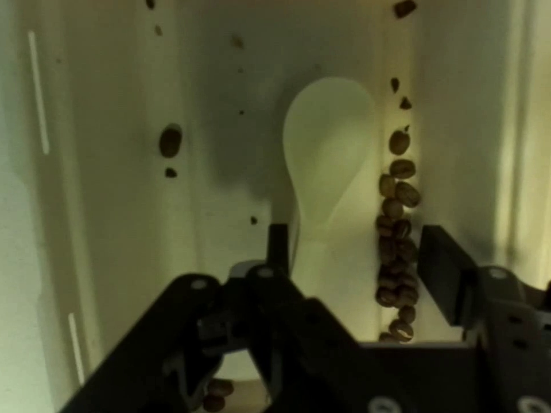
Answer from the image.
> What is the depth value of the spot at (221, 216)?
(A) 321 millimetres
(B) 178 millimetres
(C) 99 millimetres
(B)
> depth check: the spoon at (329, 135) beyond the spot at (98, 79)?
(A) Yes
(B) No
(A)
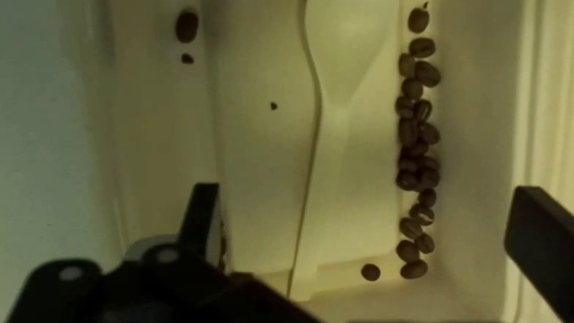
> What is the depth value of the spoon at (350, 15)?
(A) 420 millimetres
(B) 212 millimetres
(B)
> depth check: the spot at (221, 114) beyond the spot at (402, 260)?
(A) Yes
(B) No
(B)
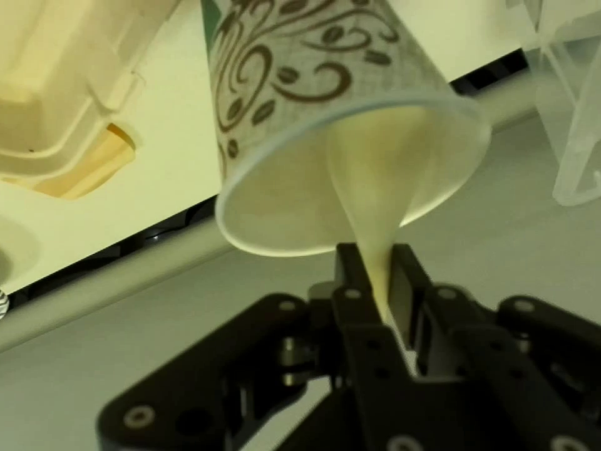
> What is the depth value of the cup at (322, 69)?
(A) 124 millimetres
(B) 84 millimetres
(A)
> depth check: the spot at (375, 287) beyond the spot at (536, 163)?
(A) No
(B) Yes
(A)
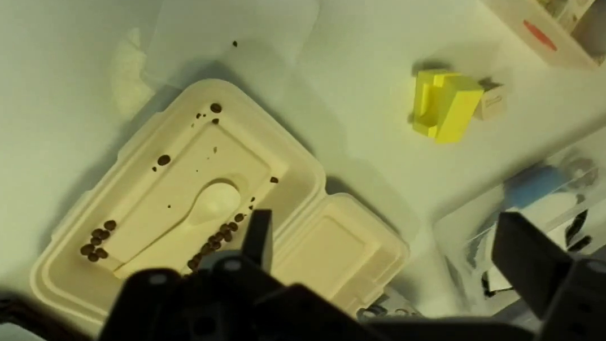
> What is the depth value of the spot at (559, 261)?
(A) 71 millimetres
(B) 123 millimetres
(B)
